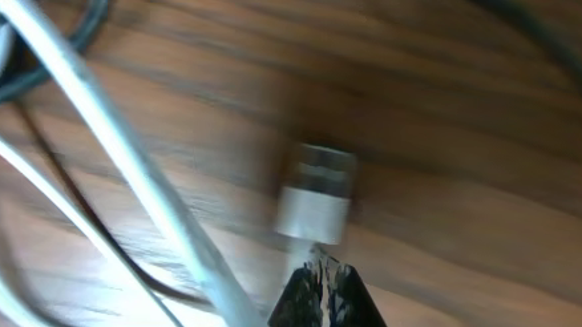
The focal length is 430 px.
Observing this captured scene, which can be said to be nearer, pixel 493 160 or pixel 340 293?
pixel 340 293

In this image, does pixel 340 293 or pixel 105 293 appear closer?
pixel 340 293

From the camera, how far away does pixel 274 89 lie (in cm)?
12.0

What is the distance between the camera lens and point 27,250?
12.5cm

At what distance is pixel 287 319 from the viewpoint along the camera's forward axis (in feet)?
0.23

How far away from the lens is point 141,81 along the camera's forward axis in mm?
119

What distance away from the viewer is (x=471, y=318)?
5.06 inches

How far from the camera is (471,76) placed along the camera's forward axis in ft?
0.39

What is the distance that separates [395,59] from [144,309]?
0.332 ft

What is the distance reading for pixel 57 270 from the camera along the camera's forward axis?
125mm

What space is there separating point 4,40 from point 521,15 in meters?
0.14

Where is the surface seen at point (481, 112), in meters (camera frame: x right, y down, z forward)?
(0.055, -0.015, 0.121)

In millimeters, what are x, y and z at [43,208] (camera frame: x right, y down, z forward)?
(-68, 12, 123)

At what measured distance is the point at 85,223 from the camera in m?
0.12

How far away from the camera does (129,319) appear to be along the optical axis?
5.01 inches

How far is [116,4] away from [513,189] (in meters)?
0.12

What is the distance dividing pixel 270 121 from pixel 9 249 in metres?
0.08

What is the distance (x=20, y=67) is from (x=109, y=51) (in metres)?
0.02

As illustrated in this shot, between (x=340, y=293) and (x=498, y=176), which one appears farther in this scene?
(x=498, y=176)

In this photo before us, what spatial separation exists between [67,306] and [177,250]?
0.04m

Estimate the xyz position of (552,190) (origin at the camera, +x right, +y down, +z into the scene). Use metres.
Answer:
(0.078, 0.008, 0.124)
